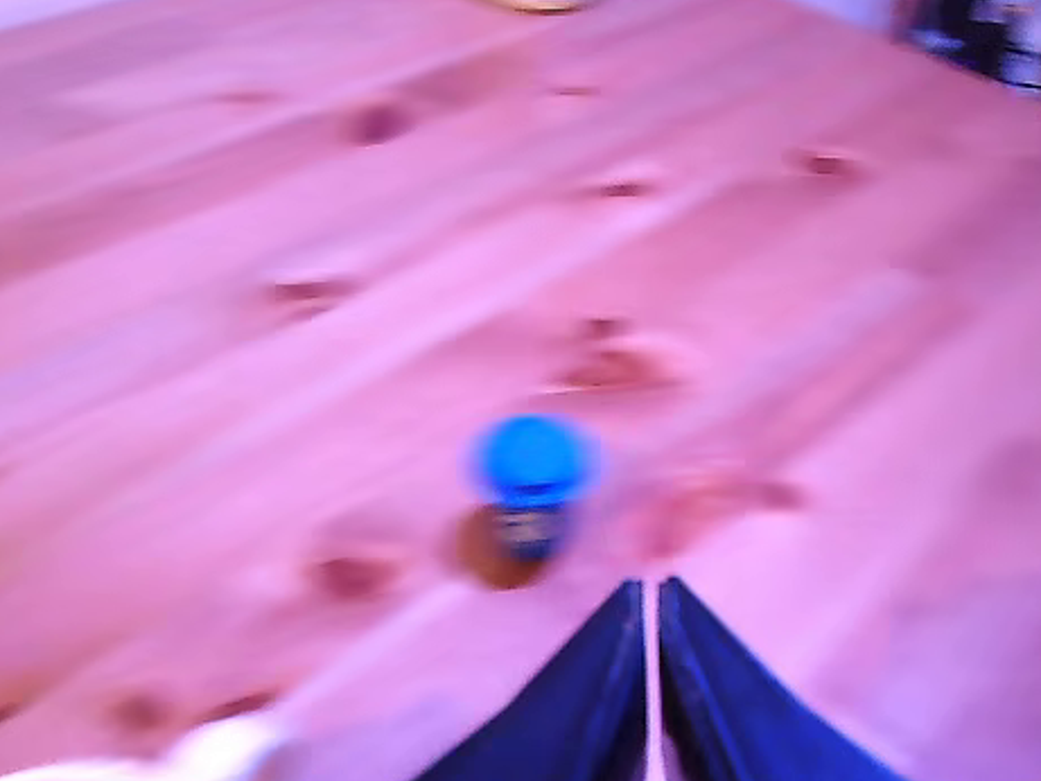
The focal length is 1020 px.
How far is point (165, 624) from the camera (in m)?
0.312
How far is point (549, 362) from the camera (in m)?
0.409
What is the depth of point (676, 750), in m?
0.104
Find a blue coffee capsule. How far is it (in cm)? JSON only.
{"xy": [534, 454], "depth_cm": 31.4}
